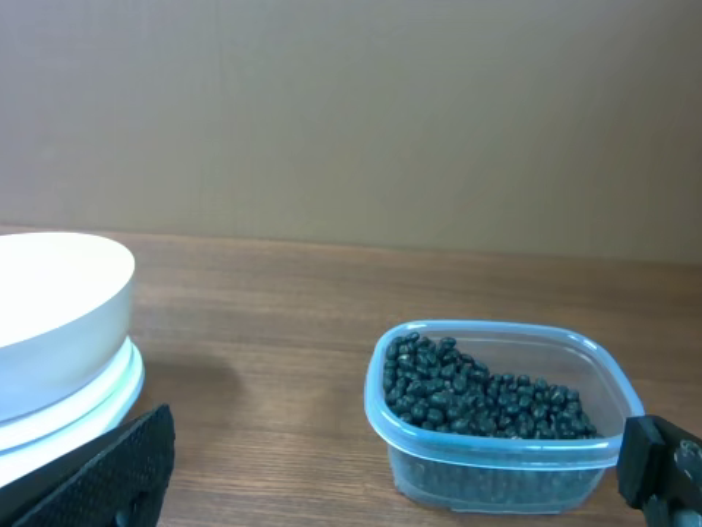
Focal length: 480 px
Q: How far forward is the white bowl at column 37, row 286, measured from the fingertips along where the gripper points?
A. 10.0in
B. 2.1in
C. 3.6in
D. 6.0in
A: A
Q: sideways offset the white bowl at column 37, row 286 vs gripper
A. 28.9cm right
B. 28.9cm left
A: B
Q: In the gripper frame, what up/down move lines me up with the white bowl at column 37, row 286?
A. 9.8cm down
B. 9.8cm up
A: A
